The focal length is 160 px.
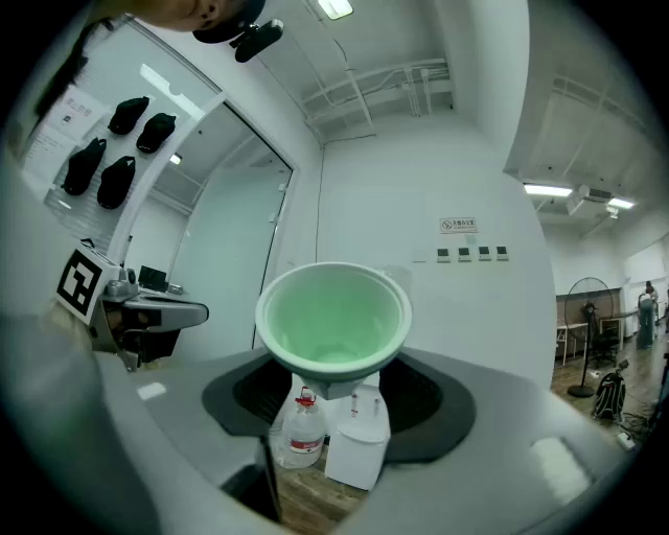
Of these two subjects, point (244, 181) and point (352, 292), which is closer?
point (352, 292)

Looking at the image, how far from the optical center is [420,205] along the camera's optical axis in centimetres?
113.0

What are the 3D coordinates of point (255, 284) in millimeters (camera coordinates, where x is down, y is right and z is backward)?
(150, -625, -1170)

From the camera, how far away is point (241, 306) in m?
1.116

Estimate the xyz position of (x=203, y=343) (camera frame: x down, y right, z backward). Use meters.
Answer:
(0.654, -1.106, -1.026)

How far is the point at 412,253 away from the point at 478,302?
21.67 inches

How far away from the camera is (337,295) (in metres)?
0.104

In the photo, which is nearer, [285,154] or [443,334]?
[443,334]

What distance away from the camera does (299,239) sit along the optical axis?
59.23 inches

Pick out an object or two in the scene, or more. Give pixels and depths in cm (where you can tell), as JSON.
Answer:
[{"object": "cup", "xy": [332, 323], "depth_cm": 10.8}, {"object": "white water dispenser", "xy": [358, 439]}]

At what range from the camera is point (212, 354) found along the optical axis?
39.45 inches

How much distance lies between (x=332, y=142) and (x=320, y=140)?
178 mm

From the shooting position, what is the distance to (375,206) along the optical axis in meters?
1.299

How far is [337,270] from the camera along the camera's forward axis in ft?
0.344

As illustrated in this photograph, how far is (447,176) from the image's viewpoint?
109.0 centimetres

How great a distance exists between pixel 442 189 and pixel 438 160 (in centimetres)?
38.5

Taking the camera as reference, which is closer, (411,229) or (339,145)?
(411,229)

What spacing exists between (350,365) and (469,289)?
1159mm
